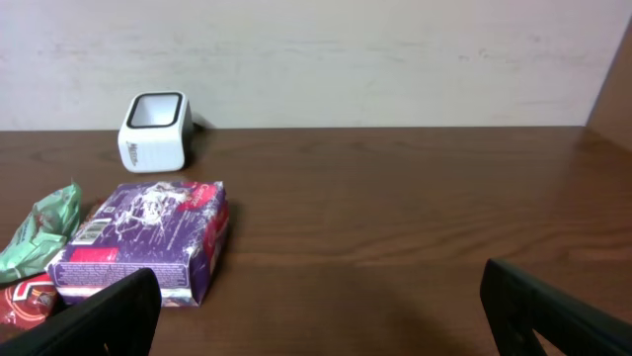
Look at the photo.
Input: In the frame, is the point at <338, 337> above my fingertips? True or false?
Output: False
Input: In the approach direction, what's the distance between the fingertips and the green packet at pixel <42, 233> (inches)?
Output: 6.7 inches
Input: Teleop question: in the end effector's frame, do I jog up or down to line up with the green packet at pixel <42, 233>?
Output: Down
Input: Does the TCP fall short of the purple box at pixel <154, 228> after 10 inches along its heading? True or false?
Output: False
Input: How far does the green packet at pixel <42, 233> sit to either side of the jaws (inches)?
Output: Left 9.9 inches
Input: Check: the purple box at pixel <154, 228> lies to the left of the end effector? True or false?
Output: True
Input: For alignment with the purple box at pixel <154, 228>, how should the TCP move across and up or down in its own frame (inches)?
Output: Left 5.4 inches / down 3.3 inches
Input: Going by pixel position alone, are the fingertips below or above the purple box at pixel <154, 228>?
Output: Below
